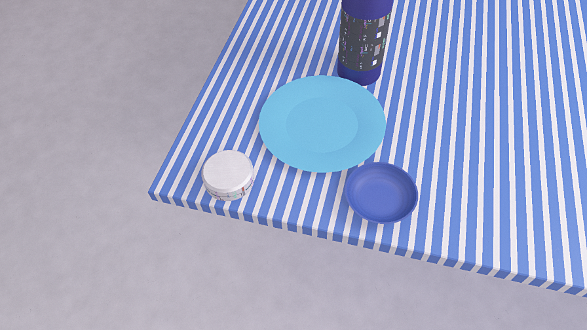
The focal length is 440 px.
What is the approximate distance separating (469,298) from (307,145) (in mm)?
934

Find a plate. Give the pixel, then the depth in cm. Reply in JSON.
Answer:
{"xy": [322, 124], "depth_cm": 80.5}

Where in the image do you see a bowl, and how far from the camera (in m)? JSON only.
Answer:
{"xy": [381, 192], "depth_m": 0.718}

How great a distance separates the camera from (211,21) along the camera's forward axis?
7.343 ft

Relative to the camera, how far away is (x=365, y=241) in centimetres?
68.0

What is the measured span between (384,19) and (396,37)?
0.688ft

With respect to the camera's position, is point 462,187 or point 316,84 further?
point 316,84

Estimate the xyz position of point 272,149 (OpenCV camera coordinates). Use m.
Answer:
(-0.037, -0.027, 0.763)

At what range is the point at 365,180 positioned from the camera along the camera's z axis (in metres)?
0.729

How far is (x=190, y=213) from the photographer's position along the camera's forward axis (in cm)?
160.3

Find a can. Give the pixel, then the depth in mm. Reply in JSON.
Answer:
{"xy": [228, 175], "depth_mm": 710}

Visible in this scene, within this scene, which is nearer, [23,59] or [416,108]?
[416,108]

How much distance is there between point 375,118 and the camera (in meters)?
0.798

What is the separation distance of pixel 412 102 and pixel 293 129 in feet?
0.773

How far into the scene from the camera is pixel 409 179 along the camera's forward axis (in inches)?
27.93

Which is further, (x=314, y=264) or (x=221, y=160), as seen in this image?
(x=314, y=264)

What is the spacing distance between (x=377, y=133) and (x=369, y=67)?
0.451 feet

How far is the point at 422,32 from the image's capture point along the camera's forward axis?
3.112 ft

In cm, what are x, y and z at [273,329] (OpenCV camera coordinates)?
(-6.2, 50.9, 135.9)

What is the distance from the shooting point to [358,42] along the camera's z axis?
2.552ft
